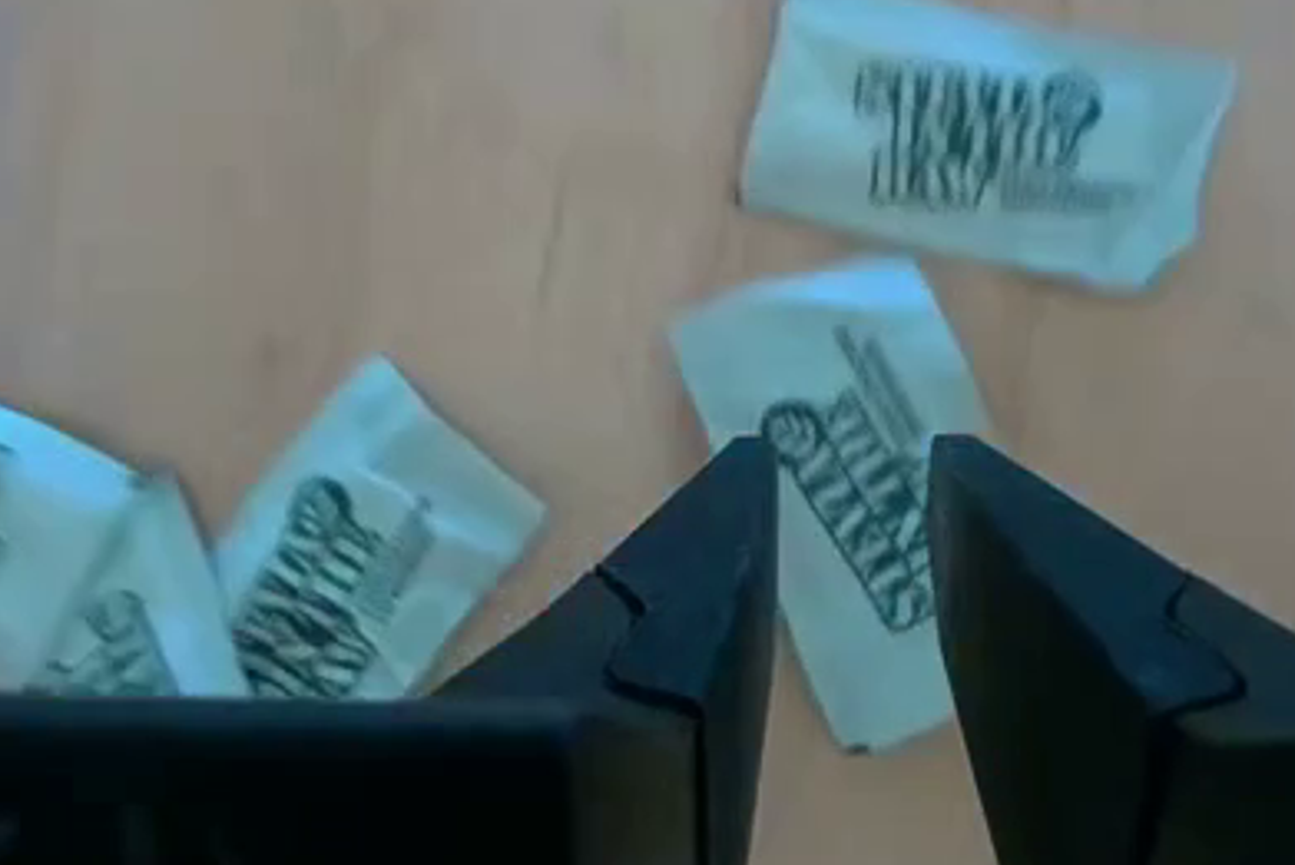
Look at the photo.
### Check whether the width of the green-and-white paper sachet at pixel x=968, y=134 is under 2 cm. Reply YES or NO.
NO

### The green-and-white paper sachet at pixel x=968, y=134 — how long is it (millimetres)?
62 mm

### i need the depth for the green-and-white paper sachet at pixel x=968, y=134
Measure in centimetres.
14.8 cm

